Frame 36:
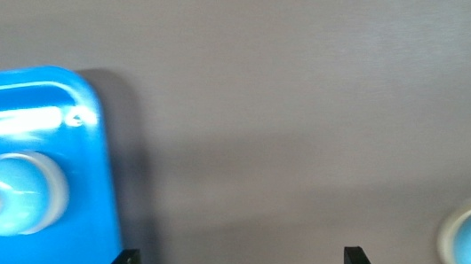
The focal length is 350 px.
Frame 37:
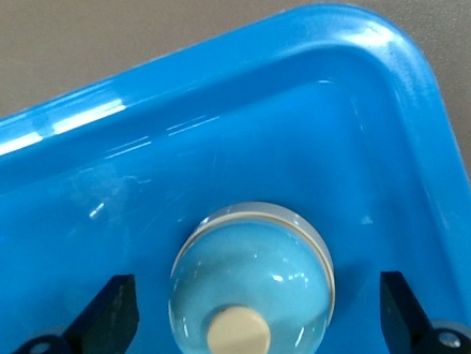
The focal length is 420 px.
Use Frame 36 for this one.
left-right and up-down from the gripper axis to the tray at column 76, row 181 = left by 138 mm; up by 6 mm
